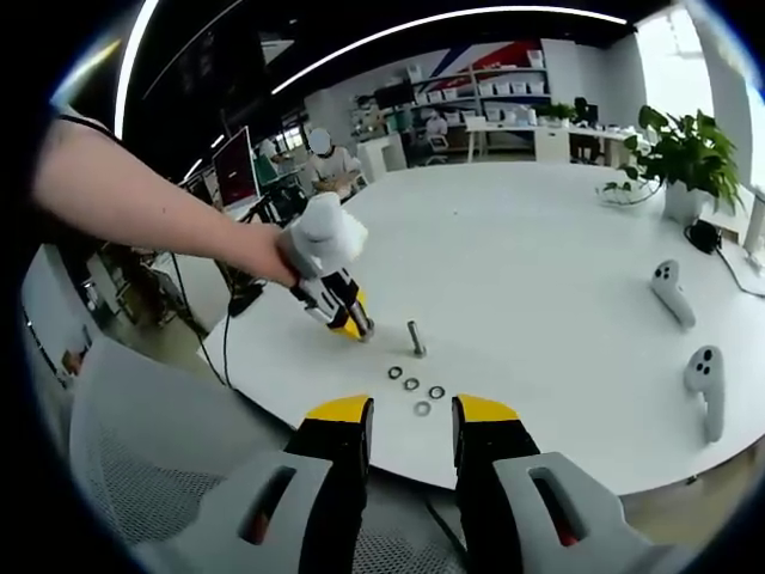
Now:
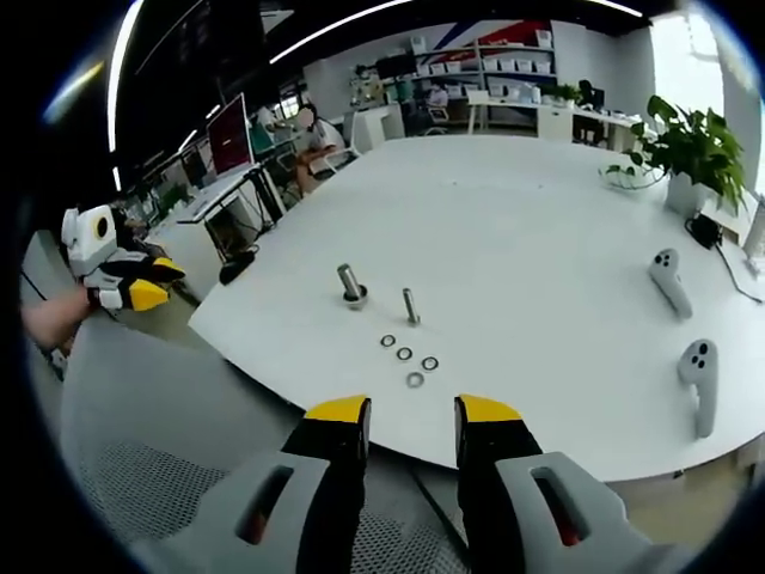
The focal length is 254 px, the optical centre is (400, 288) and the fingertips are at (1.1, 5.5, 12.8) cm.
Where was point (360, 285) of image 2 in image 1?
[367, 318]
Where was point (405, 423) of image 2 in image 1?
[414, 450]
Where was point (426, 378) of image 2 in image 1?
[433, 406]
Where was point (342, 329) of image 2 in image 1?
[350, 361]
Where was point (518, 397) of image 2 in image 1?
[523, 410]
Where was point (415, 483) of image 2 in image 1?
[425, 507]
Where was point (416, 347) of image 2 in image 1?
[423, 377]
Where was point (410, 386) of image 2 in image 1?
[417, 414]
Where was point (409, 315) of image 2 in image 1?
[415, 346]
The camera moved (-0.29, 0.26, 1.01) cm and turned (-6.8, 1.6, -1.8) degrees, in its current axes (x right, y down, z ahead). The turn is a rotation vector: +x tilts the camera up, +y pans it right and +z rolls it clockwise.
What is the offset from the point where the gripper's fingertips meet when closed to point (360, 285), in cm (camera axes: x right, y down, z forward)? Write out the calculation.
Same point in image 1: (367, 318)
Lens distortion: small
With the camera's turn undone = (367, 318) rotated by (6.8, -1.6, 1.8) degrees = (360, 287)
Disparity in y = 287 - 285 = 2 px, too small to triangulate
Depth by eye ~ 37.1 cm
Right of the camera = (x - centre x) * depth / focal length = (360 - 400) * 37.1 / 254 = -5.8 cm
Down from the camera = (y - centre y) * depth / focal length = (285 - 288) * 37.1 / 254 = -0.4 cm
From the fingertips = (right, down, depth) - fingertips = (-5.8, -0.4, 37.1) - (1.1, 5.5, 12.8) = (-6.9, -5.9, 24.3) cm
Between the fingers? no
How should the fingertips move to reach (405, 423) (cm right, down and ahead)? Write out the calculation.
Same point in image 1: (414, 450)
Lens distortion: too large to triangulate
Depth by eye ~ 23.3 cm
Right of the camera ~ 0.6 cm
Down from the camera ~ 13.8 cm
From the fingertips = (right, down, depth) - fingertips = (0.6, 13.8, 23.3) - (1.1, 5.5, 12.8) = (-0.5, 8.3, 10.5) cm
Between the fingers? no
